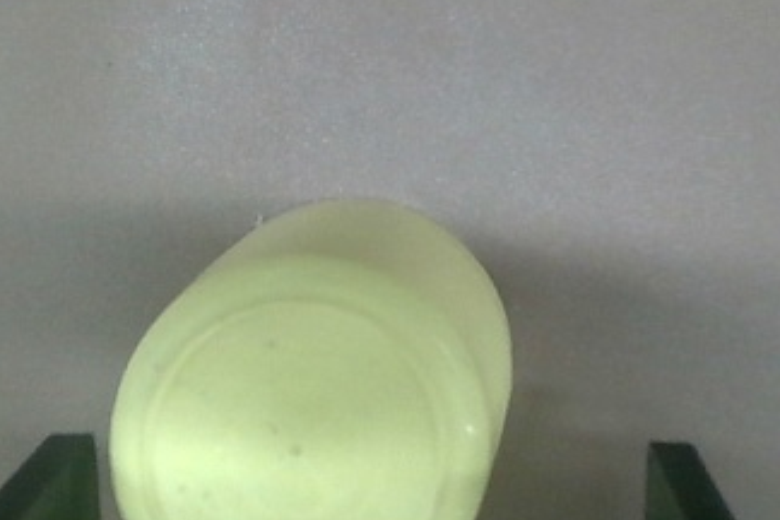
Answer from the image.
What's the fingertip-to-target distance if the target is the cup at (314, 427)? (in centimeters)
~3.6 cm

